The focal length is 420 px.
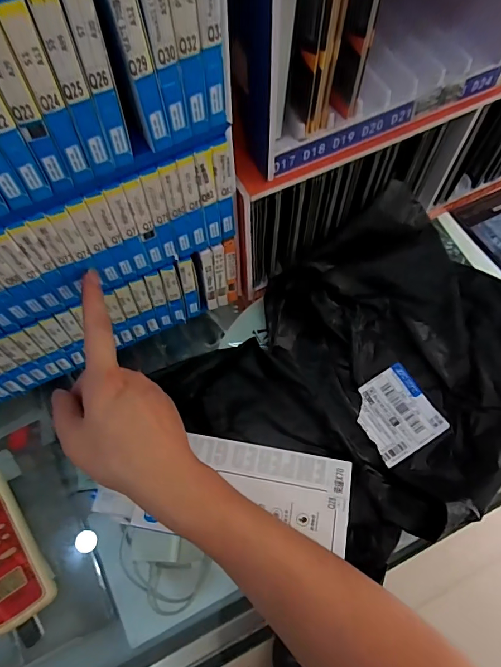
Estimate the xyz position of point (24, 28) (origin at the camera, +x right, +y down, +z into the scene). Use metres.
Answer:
(-0.096, -0.126, 0.192)

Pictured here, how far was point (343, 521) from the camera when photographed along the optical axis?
1.085ft

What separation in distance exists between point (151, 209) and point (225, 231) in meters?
0.073

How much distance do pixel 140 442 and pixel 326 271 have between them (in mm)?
264

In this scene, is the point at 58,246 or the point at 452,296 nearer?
the point at 58,246

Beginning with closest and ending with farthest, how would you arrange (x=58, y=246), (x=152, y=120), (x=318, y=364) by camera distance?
(x=152, y=120), (x=58, y=246), (x=318, y=364)

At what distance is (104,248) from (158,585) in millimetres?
489

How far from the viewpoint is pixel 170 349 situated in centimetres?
73.4

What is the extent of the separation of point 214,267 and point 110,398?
16.7 centimetres

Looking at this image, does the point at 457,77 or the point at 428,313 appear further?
the point at 428,313

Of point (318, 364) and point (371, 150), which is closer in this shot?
point (371, 150)

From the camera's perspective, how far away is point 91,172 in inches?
10.17

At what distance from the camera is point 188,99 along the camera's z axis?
0.831ft

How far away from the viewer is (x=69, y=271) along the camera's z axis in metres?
0.309

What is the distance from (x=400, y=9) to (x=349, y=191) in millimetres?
136

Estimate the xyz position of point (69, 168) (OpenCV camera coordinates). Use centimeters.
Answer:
(-10.3, -9.1, 24.9)

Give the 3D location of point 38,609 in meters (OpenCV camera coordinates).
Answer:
(-0.171, 0.224, 0.304)

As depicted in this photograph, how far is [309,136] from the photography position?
32.7 centimetres

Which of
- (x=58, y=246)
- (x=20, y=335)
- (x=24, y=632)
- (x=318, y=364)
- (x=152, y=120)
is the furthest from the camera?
(x=24, y=632)

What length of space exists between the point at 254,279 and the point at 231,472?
0.194 m

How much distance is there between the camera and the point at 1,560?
1.040ft

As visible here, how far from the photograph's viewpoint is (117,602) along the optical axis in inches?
21.69

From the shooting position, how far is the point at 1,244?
26.7 cm
